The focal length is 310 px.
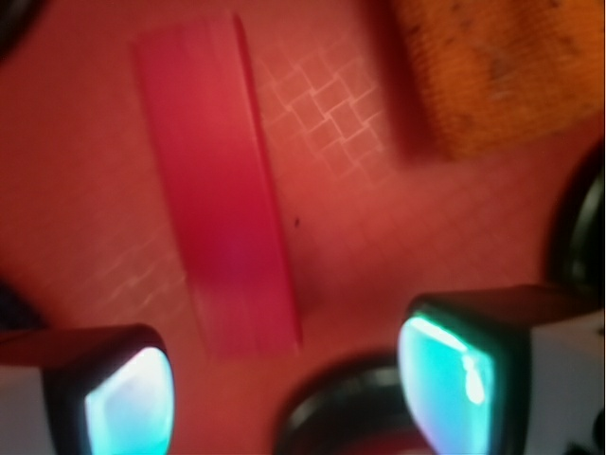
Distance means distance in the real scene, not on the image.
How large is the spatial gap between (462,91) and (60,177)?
0.115m

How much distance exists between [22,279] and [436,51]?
142 millimetres

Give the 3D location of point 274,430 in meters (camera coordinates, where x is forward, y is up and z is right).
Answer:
(0.107, -0.070, -0.005)

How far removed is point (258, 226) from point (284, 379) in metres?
0.055

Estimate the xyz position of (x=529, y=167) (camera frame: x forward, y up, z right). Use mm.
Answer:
(90, 20, 74)

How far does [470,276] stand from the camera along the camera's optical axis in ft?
0.317

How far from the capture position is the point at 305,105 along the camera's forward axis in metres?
0.088

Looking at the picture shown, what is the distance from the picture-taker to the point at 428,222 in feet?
0.305

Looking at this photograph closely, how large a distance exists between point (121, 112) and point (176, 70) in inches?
0.95

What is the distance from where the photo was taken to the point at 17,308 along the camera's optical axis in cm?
10.2

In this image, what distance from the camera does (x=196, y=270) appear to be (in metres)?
0.088

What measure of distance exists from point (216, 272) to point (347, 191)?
4.4 centimetres

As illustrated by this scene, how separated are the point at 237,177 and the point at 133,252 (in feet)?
0.143

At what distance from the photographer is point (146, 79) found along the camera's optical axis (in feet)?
0.259

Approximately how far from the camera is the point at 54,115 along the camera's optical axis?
90 millimetres

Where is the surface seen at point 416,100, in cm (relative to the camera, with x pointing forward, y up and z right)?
(8.7, 3.7, 3.7)

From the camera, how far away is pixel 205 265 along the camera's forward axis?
88mm

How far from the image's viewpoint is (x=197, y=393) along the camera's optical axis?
105 mm
